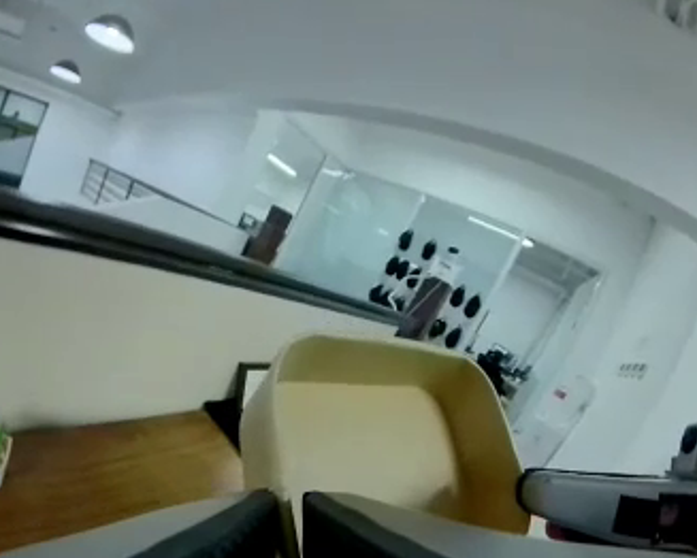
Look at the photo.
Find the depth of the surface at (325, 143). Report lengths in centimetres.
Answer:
around 397.5 cm
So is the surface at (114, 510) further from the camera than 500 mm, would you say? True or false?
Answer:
false
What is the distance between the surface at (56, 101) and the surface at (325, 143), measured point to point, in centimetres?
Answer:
around 444.1 cm
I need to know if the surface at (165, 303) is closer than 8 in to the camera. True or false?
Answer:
false
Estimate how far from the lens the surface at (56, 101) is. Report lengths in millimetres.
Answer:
around 3664 mm
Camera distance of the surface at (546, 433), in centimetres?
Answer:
around 220.2 cm
